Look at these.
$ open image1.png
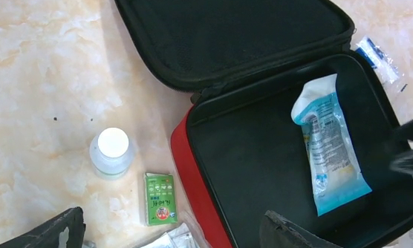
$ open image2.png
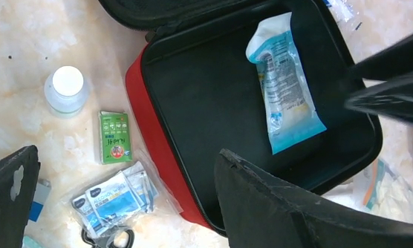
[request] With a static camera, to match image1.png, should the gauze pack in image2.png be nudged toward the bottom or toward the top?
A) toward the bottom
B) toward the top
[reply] A
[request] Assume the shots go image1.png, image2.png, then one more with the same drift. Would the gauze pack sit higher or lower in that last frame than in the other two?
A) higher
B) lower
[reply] A
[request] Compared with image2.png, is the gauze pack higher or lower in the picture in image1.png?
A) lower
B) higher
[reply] A
